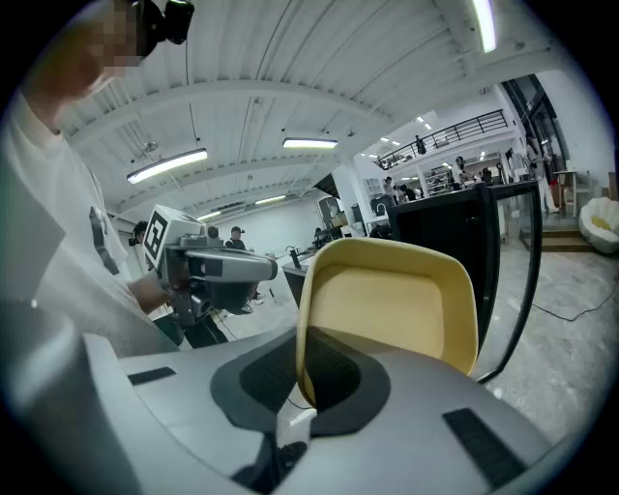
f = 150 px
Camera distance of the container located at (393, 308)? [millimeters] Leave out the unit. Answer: 138
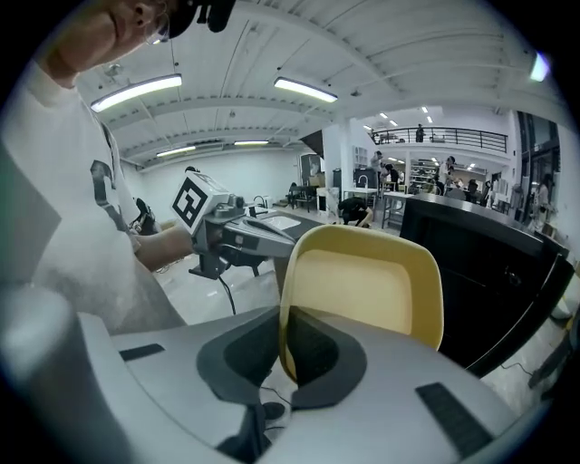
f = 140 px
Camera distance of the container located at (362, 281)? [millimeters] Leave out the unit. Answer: 139
